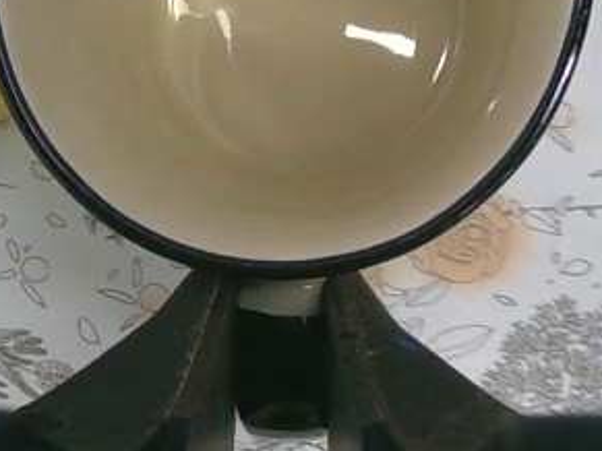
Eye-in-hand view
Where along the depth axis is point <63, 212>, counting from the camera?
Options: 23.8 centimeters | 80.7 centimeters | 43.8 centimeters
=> 23.8 centimeters
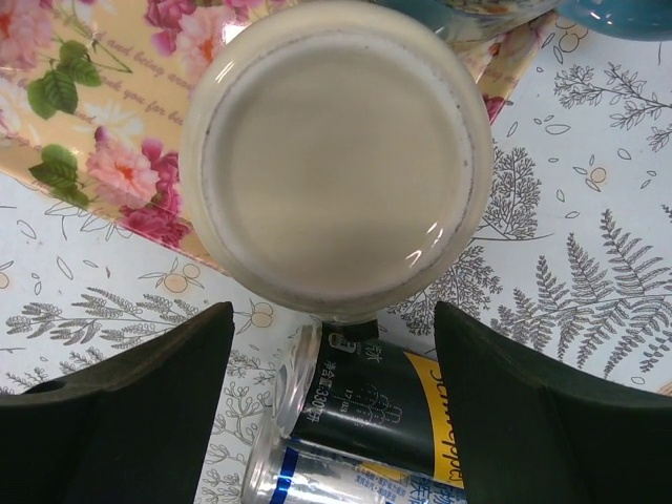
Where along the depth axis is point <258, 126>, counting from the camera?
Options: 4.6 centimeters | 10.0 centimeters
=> 10.0 centimeters
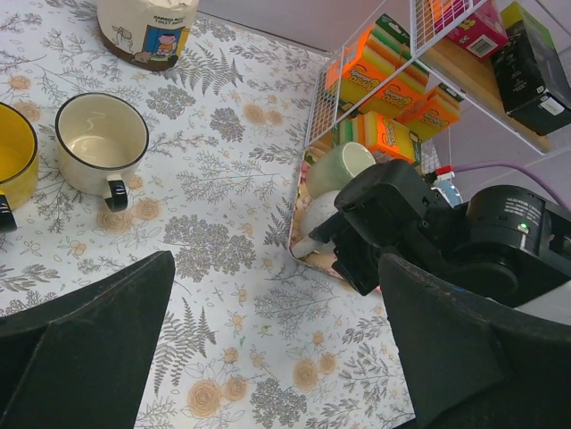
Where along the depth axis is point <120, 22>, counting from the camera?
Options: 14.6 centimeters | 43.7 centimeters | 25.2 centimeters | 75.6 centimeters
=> 43.7 centimeters
